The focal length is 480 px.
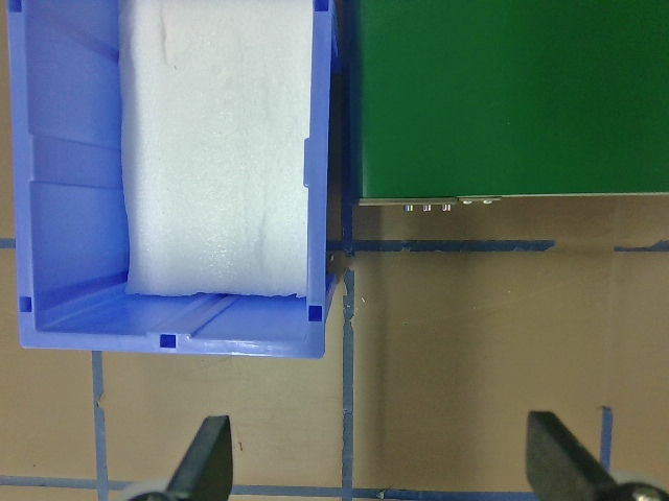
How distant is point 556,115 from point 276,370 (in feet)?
1.039

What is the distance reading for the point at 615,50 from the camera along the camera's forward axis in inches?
13.38

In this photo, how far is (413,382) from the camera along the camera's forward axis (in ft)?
1.464

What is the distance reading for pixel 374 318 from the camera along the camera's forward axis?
1.446 ft

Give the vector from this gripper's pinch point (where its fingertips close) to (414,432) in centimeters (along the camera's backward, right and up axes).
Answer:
(-29.2, 5.9, -11.3)

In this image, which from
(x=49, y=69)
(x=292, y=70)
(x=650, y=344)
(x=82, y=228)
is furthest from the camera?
(x=650, y=344)

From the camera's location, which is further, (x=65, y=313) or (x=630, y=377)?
(x=630, y=377)

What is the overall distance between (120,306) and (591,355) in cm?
40.9

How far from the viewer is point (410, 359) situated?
1.456ft

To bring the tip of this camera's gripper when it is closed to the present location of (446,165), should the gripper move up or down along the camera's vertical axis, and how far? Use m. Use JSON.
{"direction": "up", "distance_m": 0.120}

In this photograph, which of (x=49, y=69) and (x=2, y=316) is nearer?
(x=49, y=69)

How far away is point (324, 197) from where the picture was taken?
11.98 inches

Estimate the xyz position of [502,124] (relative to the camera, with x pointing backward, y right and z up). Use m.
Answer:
(-0.349, 0.118, 0.090)

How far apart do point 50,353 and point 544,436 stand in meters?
0.466

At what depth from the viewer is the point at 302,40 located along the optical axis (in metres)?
0.393

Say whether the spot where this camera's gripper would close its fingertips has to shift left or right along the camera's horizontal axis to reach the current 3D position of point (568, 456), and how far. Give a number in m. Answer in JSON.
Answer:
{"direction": "right", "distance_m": 0.044}

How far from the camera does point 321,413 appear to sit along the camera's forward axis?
17.85 inches

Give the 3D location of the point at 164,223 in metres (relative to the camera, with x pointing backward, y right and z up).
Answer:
(-0.413, -0.149, 0.022)

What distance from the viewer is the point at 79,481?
47.2 centimetres

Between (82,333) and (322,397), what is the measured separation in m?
0.219

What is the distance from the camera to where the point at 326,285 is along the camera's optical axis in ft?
1.038

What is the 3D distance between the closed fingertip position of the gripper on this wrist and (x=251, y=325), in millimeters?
198

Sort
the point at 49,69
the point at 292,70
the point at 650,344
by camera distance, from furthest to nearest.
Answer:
the point at 650,344
the point at 292,70
the point at 49,69

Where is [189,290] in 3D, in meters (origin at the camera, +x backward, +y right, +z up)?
(-0.418, -0.129, -0.036)

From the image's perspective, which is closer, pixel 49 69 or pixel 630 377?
pixel 49 69

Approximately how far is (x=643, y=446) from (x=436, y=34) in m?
0.411

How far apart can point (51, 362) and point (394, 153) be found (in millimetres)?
376
